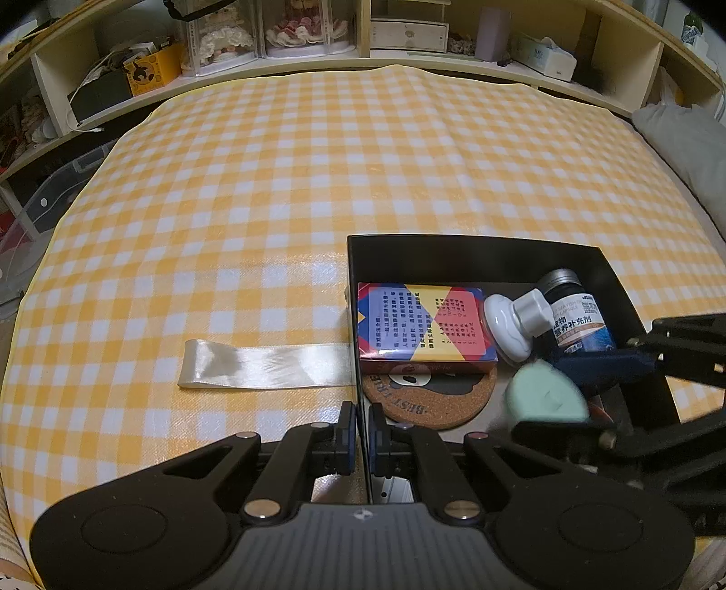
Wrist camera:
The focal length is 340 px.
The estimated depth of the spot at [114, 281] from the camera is 24.6 centimetres.
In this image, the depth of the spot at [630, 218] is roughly 33.0 centimetres.
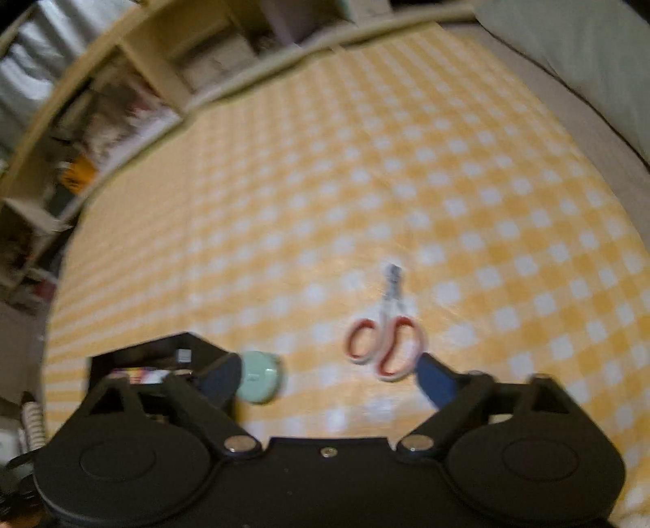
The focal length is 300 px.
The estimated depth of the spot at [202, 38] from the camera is 46.2 centimetres.
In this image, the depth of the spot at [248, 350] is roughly 29.1 centimetres.
